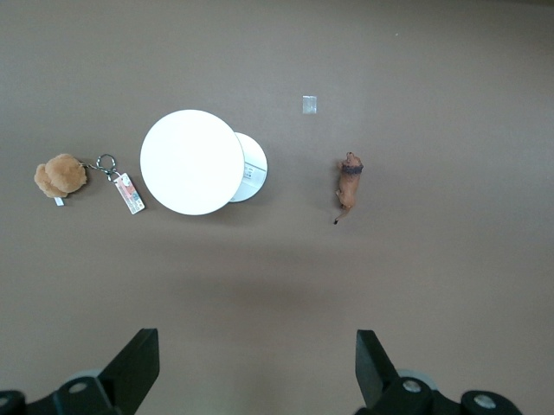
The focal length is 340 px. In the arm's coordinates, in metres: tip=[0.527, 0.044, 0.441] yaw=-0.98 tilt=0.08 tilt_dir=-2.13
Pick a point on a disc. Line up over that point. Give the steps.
Disc: pixel (192, 162)
Where the gripper would land: (266, 207)
Gap right in the image ≈ -0.077 m
Gap up in the image ≈ 0.084 m
Image right, in the arm's axes = (cos(yaw), sin(yaw)) = (cos(-0.98), sin(-0.98)) = (0.557, -0.830)
Image up, in the arm's axes = (-sin(yaw), cos(yaw)) = (0.830, 0.557)
Move = gap right × image right + gap up × image up = -0.077 × (0.557, -0.830) + 0.084 × (0.830, 0.557) = (0.027, 0.111) m
Goal = tip + move = (0.527, 0.044) + (0.027, 0.111) = (0.554, 0.155) m
Length of the move = √(0.027² + 0.111²) = 0.114 m
Lined up before the move (within 0.02 m)? 0.114 ≥ 0.02, so no
